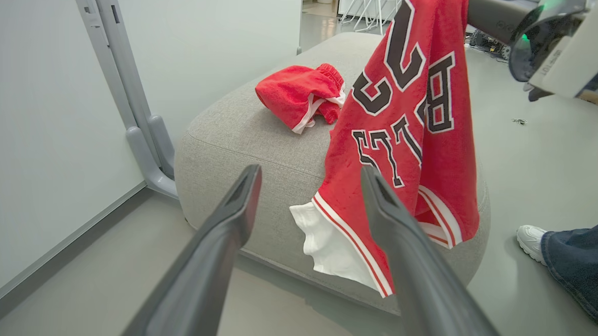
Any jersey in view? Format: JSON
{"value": true}
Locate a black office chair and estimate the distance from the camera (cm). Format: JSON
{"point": null, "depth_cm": null}
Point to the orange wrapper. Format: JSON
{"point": null}
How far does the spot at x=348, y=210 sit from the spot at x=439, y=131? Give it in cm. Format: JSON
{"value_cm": 14.3}
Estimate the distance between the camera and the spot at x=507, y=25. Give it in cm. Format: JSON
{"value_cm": 16.5}
